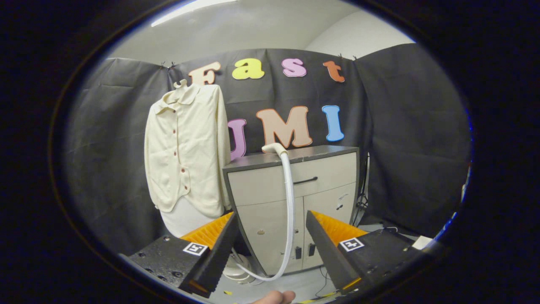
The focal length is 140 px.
For this image, determine the depth of point (188,223). (Unit: centimeters) Answer in JSON.
Answer:
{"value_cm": 43.2}
I'm wondering how far the cream shirt @ (185,147) is from point (284,187). (Unit: centimeters) Answer in JSON.
Answer:
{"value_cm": 40.3}
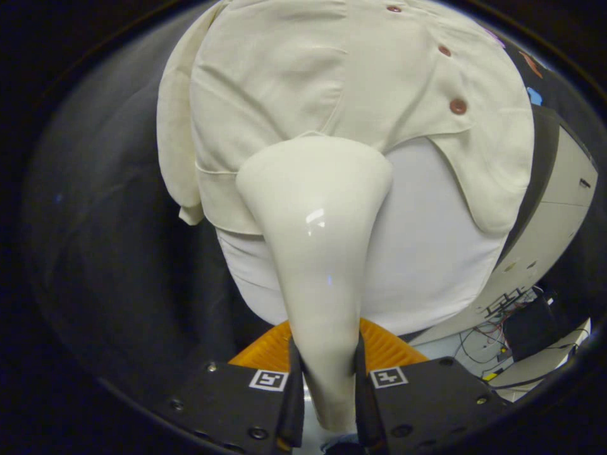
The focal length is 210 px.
For this image, determine the depth of point (165,246). (Unit: centimeters) Answer in JSON.
Answer:
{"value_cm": 30.4}
I'm wondering how far the garment steamer @ (315,253) is from the white under-layer @ (432,253). (Unit: centimeters) Answer in JSON.
Answer:
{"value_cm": 15.3}
